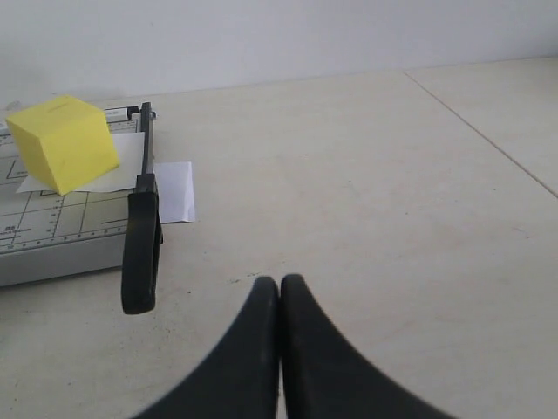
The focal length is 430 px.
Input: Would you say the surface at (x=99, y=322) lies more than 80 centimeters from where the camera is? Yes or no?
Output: No
